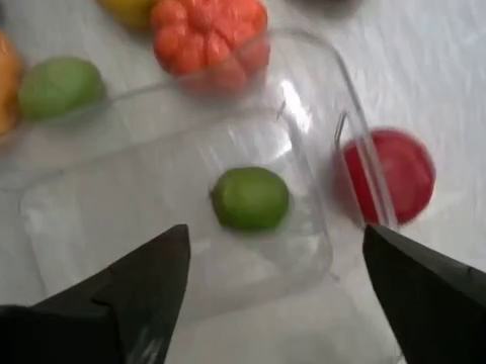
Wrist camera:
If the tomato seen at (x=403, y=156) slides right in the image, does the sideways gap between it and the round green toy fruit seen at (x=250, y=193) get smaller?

no

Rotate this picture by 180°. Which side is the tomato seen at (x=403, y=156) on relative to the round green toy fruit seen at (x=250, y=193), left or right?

left

